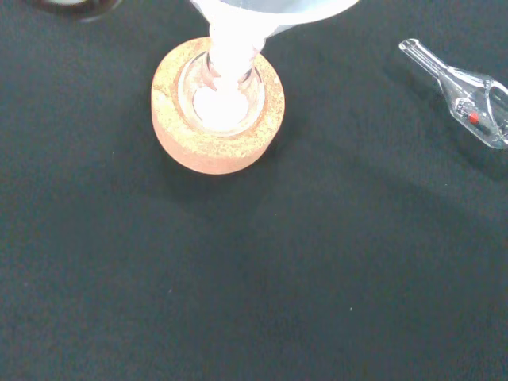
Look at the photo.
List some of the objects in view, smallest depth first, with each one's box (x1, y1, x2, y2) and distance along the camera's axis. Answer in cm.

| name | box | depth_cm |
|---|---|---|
| round cork ring | [152, 37, 285, 175] | 27.4 |
| clear glass adapter | [399, 39, 508, 149] | 34.2 |

